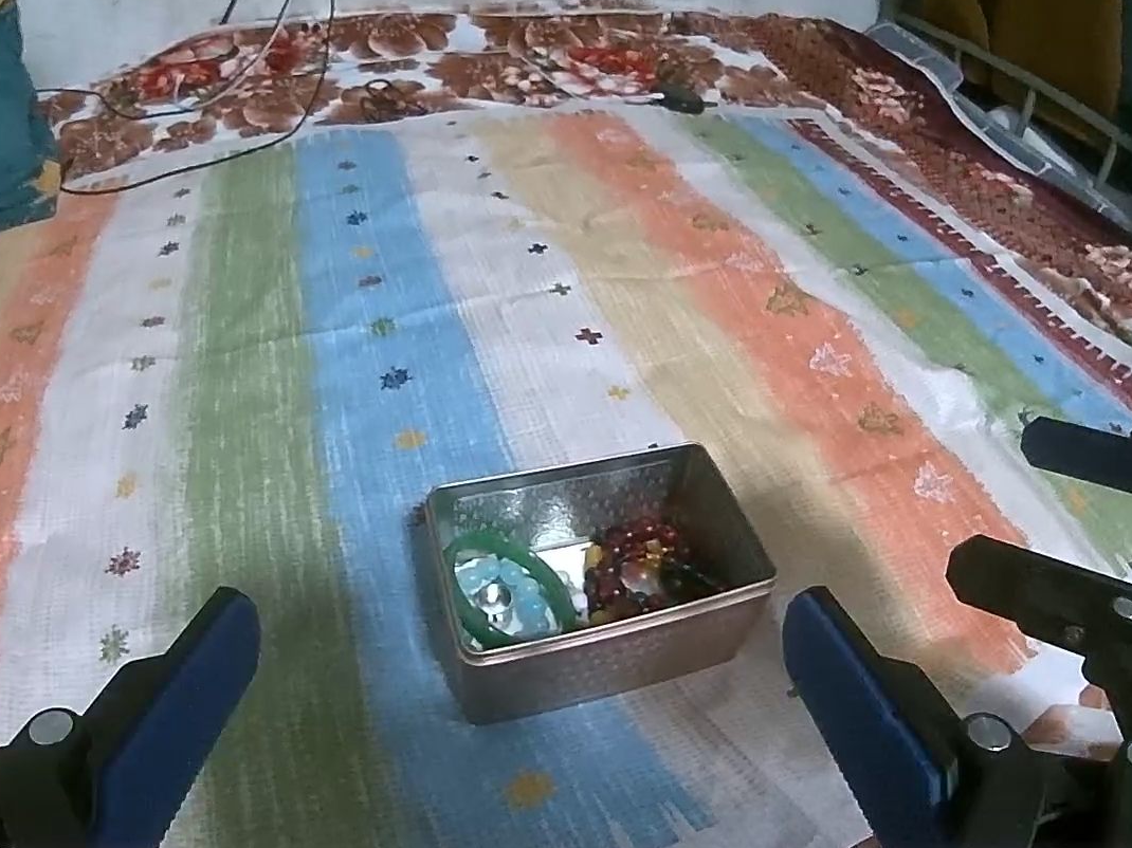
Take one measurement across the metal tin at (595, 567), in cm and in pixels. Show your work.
Physical size ≈ 11.2 cm
Edge pixels: (576, 464), (619, 692)
Apparent size = √((619 − 576)² + (692 − 464)²) = 232 px
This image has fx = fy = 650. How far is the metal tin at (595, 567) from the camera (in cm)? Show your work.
Distance from the camera = focal length × physical size ÷ apparent size = 650 × 11.2 ÷ 232 = 31.4 cm
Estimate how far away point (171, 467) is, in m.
0.366
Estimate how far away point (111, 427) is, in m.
0.386
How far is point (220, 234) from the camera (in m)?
0.565
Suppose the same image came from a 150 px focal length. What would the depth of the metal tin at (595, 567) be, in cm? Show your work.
Distance from the camera = focal length × physical size ÷ apparent size = 150 × 11.2 ÷ 232 = 7.2 cm
